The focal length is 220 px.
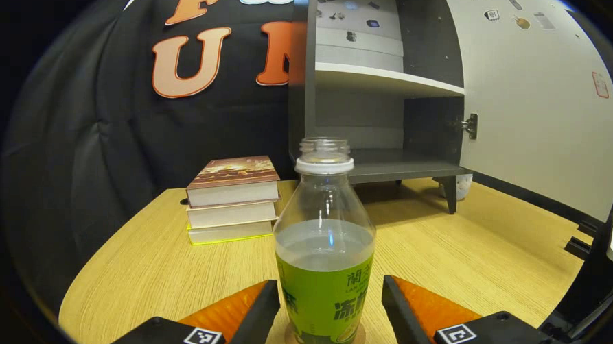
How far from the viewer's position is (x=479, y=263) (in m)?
0.24

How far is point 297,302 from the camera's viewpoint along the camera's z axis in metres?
0.11

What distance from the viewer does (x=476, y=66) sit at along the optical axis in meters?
0.30

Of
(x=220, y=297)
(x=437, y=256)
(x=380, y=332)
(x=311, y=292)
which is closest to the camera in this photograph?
(x=311, y=292)

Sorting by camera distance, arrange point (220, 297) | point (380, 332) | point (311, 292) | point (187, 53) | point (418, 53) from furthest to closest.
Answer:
point (187, 53) > point (418, 53) > point (220, 297) > point (380, 332) > point (311, 292)

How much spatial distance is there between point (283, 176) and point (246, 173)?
37.3cm

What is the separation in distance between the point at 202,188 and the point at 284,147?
0.44 meters

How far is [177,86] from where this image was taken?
0.66 meters

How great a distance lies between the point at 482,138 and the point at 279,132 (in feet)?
1.97

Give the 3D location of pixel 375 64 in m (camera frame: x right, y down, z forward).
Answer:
(0.203, -0.380, 0.578)

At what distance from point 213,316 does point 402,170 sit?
1.152 feet

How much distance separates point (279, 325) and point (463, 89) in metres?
0.57

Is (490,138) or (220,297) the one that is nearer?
(220,297)

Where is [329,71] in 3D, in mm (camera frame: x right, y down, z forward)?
(31, -172, 298)

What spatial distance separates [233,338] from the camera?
2.67 inches

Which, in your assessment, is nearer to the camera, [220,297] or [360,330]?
[360,330]

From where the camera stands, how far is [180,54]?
622 millimetres

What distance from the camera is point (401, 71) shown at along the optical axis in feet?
1.95

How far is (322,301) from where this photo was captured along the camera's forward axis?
105 mm

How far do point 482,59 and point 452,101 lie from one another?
0.14m

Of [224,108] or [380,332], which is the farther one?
[224,108]

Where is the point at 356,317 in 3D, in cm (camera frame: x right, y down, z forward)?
(3.2, 11.4, 11.7)

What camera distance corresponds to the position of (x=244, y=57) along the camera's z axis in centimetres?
66.4
